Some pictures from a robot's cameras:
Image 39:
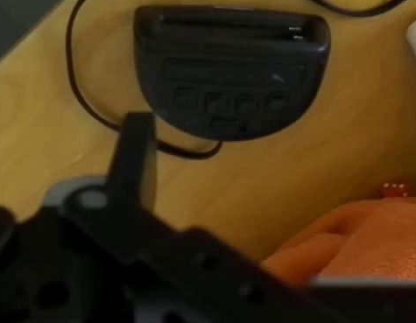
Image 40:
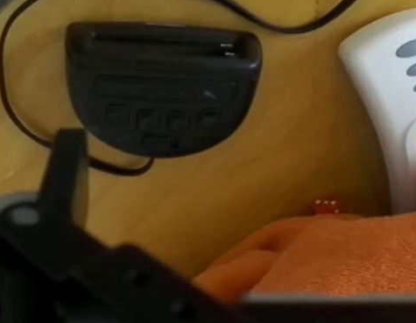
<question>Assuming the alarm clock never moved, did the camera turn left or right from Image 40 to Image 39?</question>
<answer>left</answer>
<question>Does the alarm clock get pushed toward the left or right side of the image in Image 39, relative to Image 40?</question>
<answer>right</answer>
